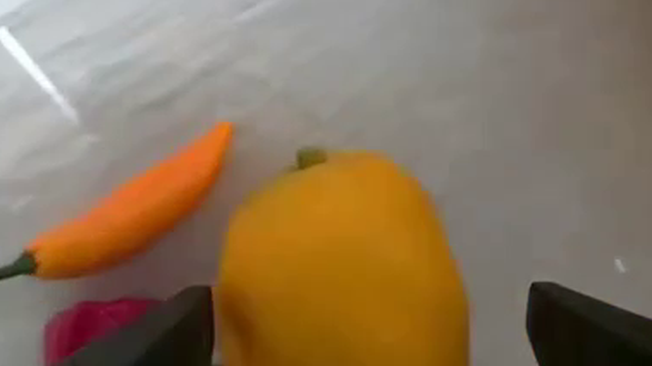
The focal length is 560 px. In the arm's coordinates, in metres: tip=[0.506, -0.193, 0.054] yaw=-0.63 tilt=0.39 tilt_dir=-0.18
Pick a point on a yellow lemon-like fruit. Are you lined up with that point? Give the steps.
Yellow lemon-like fruit: at (346, 315)
Spot straight below the gripper: (367, 314)
Gap right in the picture ≈ -0.010 m
Gap up in the picture ≈ 0.005 m
Picture right, in the arm's axes = (cos(yaw), sin(yaw)) = (cos(-0.63), sin(-0.63)) = (0.808, -0.589)
Picture up, in the arm's axes = (-sin(yaw), cos(yaw)) = (0.589, 0.808)
Move = gap right × picture right + gap up × picture up = -0.010 × (0.808, -0.589) + 0.005 × (0.589, 0.808) = (-0.005, 0.010) m
Target = tip + move = (0.506, -0.193) + (-0.005, 0.010) = (0.501, -0.183) m
Distance to move = √((-0.005)² + 0.010²) = 0.011 m
Lined up (within 0.02 m)? 0.011 < 0.02, so yes
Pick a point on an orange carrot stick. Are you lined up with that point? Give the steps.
Orange carrot stick: at (112, 220)
Spot straight below the gripper: (367, 314)
Gap right in the picture ≈ -0.046 m
Gap up in the picture ≈ 0.016 m
Picture right, in the arm's axes = (cos(yaw), sin(yaw)) = (cos(-0.63), sin(-0.63)) = (0.808, -0.589)
Picture up, in the arm's axes = (-sin(yaw), cos(yaw)) = (0.589, 0.808)
Move = gap right × picture right + gap up × picture up = -0.046 × (0.808, -0.589) + 0.016 × (0.589, 0.808) = (-0.028, 0.040) m
Target = tip + move = (0.506, -0.193) + (-0.028, 0.040) = (0.478, -0.153) m
Distance to move = √((-0.028)² + 0.040²) = 0.049 m
Lined up (within 0.02 m)? 0.049 ≥ 0.02, so no
